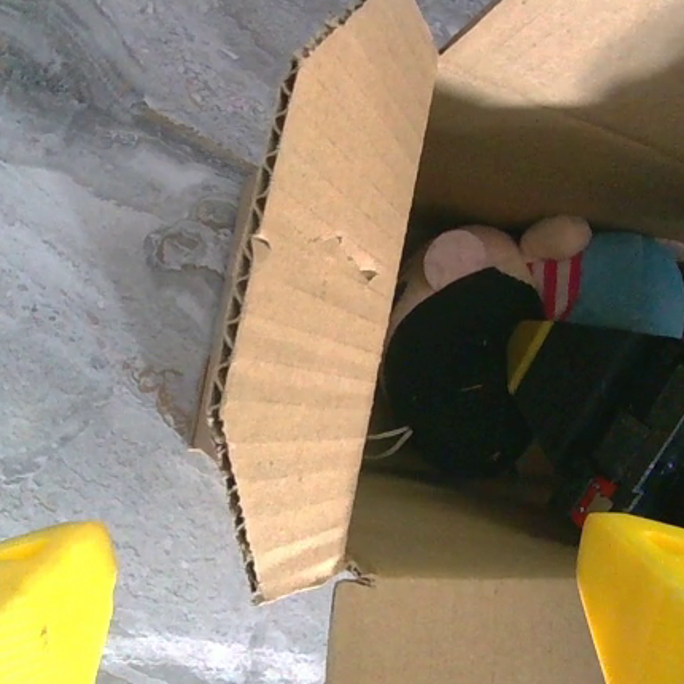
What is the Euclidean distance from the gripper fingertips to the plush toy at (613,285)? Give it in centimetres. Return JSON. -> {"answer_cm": 22}
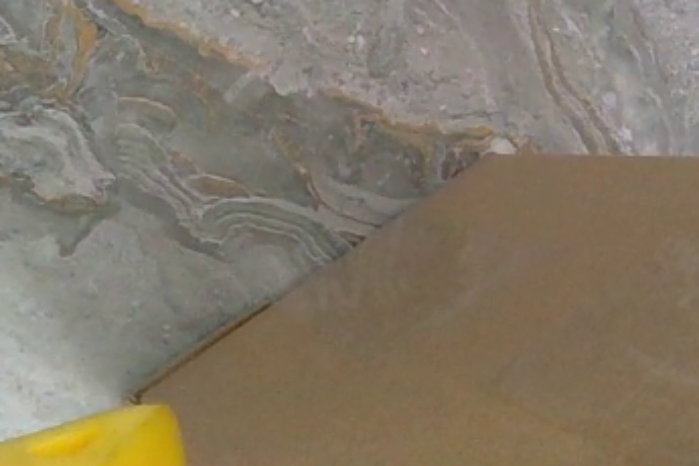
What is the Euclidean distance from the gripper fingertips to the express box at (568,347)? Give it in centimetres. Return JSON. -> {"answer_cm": 4}
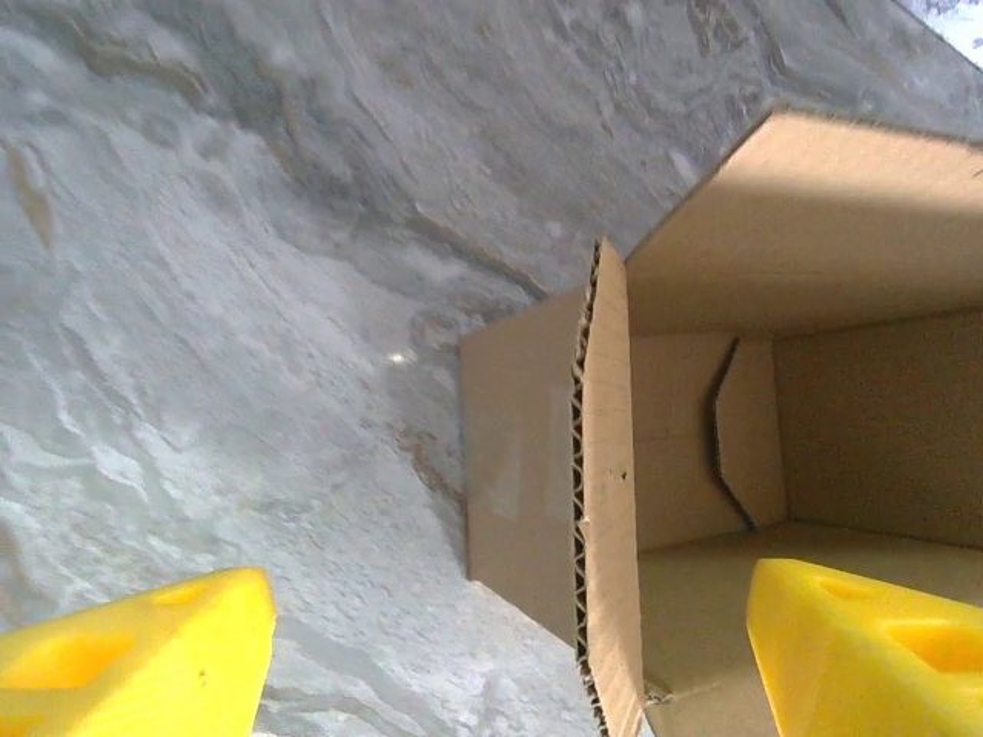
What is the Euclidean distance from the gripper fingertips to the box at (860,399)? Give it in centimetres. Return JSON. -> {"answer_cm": 34}
